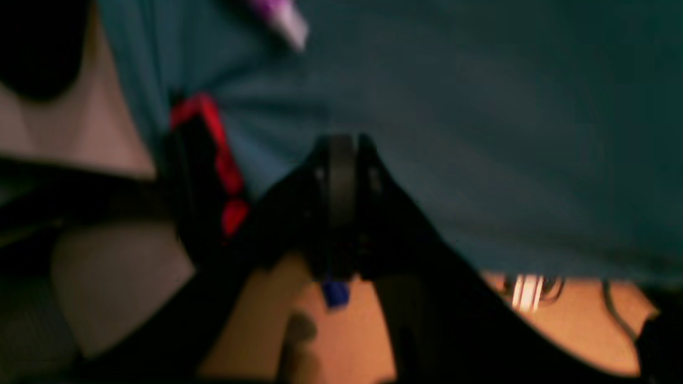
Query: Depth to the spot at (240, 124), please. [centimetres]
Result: 18.7 cm
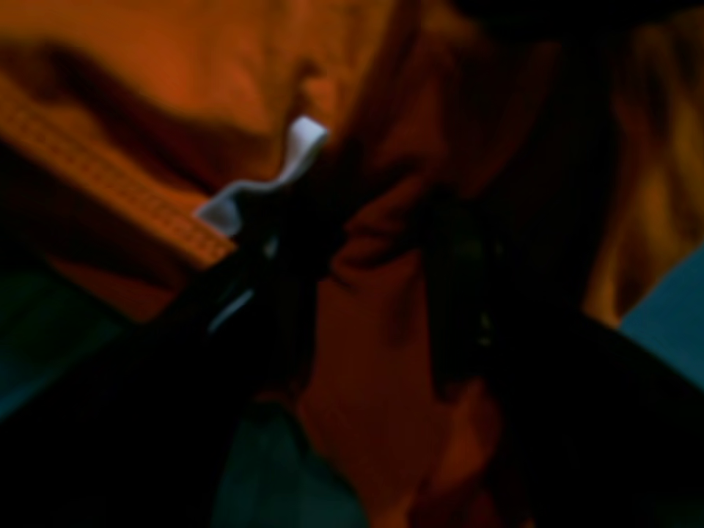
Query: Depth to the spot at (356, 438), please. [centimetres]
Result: 9.9 cm
